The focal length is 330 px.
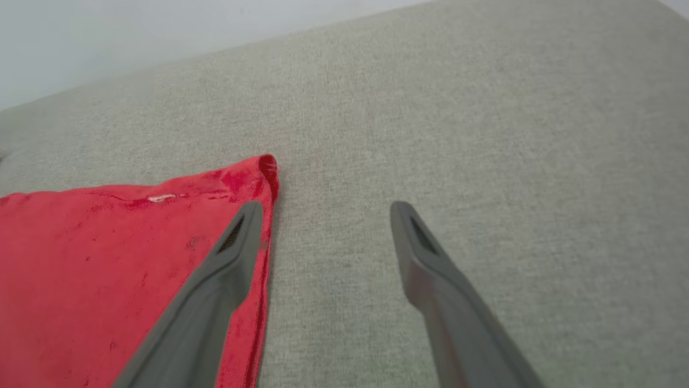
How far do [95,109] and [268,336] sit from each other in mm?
301

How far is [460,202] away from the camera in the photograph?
0.550 feet

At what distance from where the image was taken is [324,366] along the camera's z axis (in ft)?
0.438

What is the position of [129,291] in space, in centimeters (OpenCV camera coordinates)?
(-11.4, 5.2, 16.1)

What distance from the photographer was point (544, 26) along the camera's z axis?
0.827 ft

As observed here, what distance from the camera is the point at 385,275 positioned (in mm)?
151

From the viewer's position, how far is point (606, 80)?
8.18 inches

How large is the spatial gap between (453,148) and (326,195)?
7.8 cm

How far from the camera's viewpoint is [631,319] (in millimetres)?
131

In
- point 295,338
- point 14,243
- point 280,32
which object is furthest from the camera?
point 280,32

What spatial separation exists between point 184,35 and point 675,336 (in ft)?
1.977

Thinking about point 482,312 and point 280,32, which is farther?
point 280,32

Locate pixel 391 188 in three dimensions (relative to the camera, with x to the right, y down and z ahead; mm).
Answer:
(26, -3, 178)

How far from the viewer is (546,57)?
227mm

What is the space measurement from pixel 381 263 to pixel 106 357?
13.9cm

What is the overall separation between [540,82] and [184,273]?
242mm

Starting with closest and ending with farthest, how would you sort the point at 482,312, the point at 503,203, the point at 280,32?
the point at 482,312
the point at 503,203
the point at 280,32

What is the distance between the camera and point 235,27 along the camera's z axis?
480mm

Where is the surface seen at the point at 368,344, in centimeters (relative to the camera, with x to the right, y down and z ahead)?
(1.0, 6.3, 13.6)

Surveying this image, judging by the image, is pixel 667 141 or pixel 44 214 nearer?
pixel 667 141

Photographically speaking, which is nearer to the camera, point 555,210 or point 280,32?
point 555,210

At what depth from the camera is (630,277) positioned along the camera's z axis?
0.139 m

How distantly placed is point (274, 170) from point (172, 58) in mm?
450
